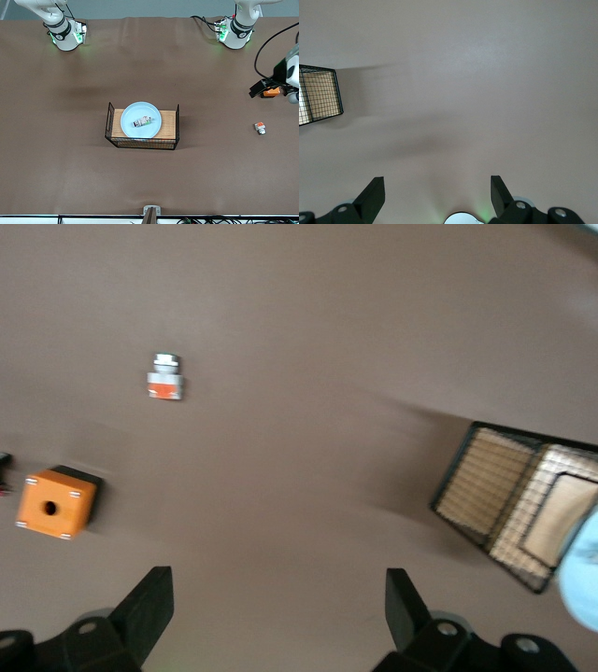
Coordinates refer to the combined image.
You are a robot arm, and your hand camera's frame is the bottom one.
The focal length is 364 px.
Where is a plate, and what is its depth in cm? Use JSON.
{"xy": [584, 577], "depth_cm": 45.0}
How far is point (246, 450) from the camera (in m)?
0.554
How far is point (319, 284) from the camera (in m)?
0.515
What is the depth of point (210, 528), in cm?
57.5
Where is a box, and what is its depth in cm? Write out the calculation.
Position in the image: (56, 502)
Endpoints: (48, 533), (65, 473)
Size in pixels = √((65 - 48)² + (533 - 473)²) = 62 px
Actual size ≈ 8.5 cm
Distance from the camera = focal length · actual size / size in pixels = 364 · 8.5 / 62 = 49.9 cm
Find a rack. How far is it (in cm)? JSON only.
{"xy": [513, 505], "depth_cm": 42.8}
